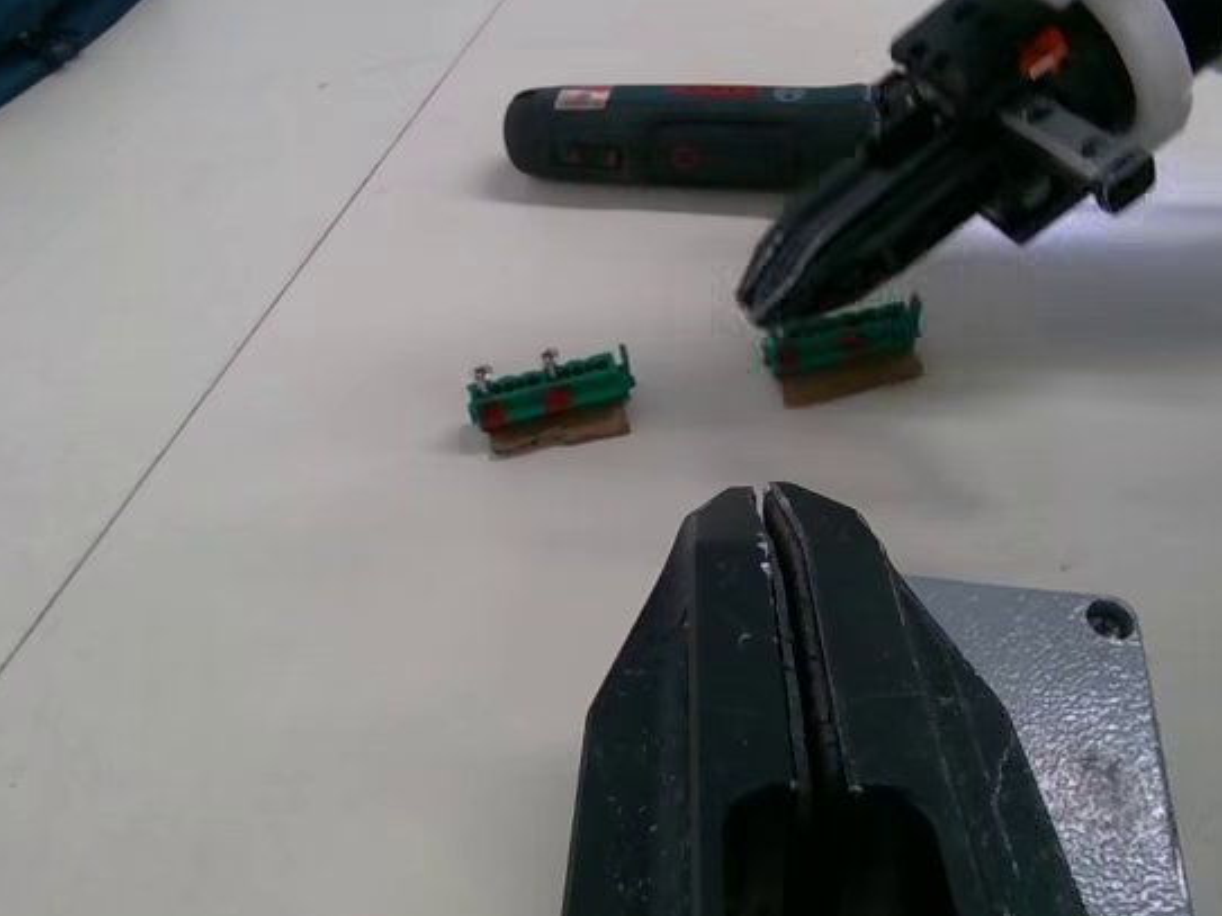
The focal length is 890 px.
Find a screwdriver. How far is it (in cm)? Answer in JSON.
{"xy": [687, 133], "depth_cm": 32.1}
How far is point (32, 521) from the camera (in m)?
0.251
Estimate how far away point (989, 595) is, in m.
0.153
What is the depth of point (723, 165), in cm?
32.4
